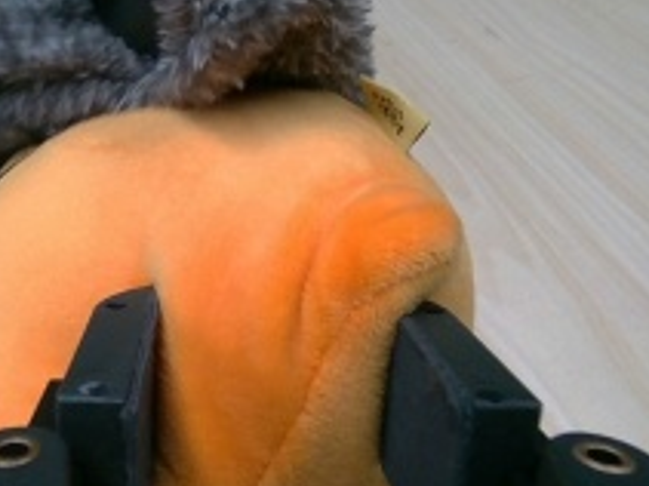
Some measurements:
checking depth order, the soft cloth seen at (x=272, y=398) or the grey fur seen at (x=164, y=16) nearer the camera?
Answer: Looks like the soft cloth.
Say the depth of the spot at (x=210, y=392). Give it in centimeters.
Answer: That's 9.0 cm.
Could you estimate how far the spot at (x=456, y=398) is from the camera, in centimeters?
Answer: Looks like 7.5 cm.
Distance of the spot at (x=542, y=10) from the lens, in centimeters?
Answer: About 41.4 cm from the camera.
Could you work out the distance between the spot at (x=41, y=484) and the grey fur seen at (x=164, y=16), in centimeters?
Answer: That's roughly 8.1 cm.
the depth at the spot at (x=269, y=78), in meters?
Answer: The camera is 0.126 m from the spot at (x=269, y=78).
